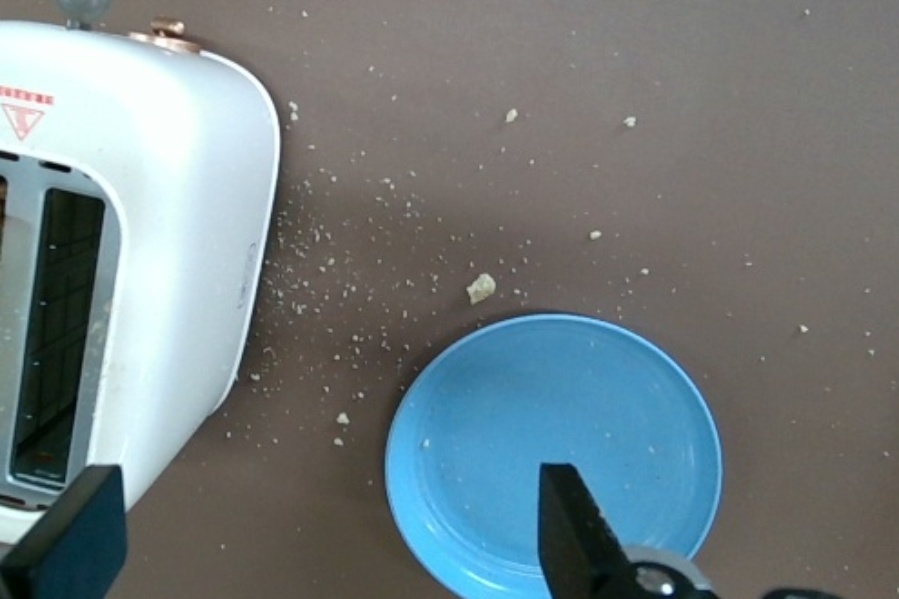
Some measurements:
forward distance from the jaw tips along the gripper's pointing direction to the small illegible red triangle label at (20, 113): 0.111 m
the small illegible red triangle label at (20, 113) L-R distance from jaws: Left: 0.127 m
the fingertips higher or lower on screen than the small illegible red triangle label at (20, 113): Lower
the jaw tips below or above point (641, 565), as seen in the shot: Above
